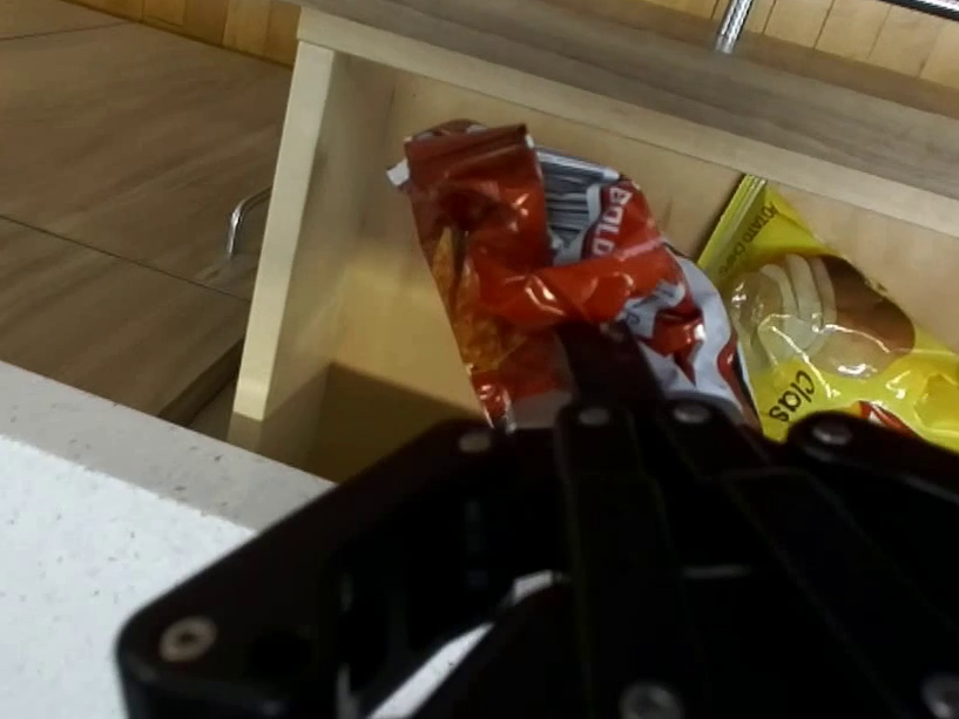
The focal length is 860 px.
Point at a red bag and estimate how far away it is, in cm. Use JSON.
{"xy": [566, 269], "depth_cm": 16.8}
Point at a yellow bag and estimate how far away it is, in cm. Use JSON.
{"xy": [853, 350], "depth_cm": 32.5}
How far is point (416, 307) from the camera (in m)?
0.416
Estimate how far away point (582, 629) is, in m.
0.079
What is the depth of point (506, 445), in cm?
12.2
